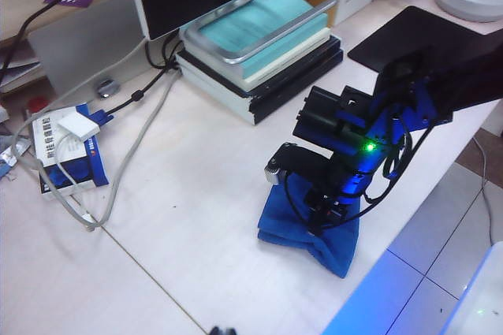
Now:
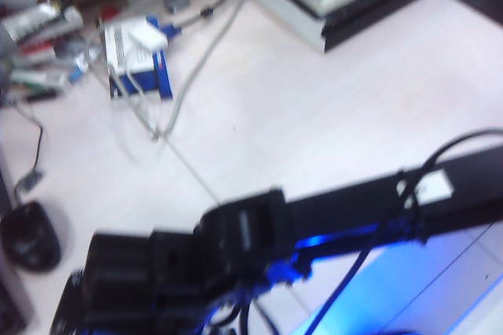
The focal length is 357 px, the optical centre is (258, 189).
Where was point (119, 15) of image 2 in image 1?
[48, 106]
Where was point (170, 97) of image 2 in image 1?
[105, 182]
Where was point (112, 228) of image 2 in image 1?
[48, 334]
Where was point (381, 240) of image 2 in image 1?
moved
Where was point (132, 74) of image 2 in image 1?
[62, 163]
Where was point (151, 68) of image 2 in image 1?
[83, 154]
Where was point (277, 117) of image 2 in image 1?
[217, 191]
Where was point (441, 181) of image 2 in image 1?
moved
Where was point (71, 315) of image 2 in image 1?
moved
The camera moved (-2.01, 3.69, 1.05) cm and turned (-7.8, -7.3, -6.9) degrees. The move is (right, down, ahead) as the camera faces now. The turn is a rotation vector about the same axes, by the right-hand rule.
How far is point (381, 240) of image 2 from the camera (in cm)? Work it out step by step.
In image 1: it moved, so can't triangulate
Depth by eye ≈ 21.9 cm
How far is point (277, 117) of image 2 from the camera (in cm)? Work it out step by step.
In image 1: (217, 191)
Lens distortion: small
Corrected for the turn = (217, 191) rotated by (7.8, 7.3, 6.9) degrees = (265, 140)
Parallax in y = 140 - 117 = 23 px
Pixels from centre = 140 - 189 = -49 px
Depth = (focal length · move down - pixels from centre · move ahead) / parallax = (357 · 3.69 - (-49) · 1.05) / 23 = (1317.33 - (-51.45)) / 23 = 1368.78 / 23 = 59.5 cm
